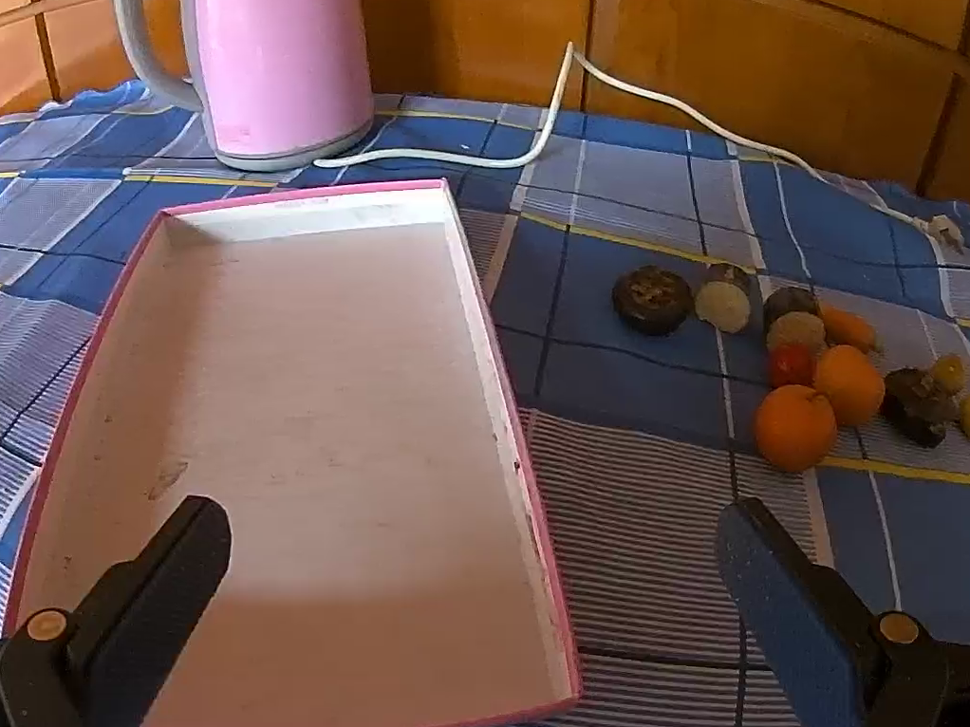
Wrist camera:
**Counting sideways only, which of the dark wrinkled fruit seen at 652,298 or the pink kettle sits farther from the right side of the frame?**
The pink kettle.

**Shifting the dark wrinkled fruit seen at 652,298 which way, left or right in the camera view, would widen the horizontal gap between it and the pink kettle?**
Right.

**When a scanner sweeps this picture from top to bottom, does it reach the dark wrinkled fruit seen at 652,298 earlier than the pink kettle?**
No.

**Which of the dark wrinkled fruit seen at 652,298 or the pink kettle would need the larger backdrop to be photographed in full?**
The pink kettle.

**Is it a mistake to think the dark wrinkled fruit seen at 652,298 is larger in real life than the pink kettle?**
Yes.

